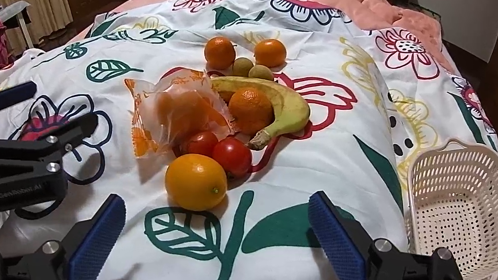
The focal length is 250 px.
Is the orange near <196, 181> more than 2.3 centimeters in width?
Yes
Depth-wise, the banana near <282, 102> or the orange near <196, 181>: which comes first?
From the camera's viewpoint, the closer of the banana near <282, 102> and the orange near <196, 181> is the orange.
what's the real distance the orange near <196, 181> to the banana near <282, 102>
The distance separating the orange near <196, 181> and the banana near <282, 102> is roughly 9.9 centimeters.
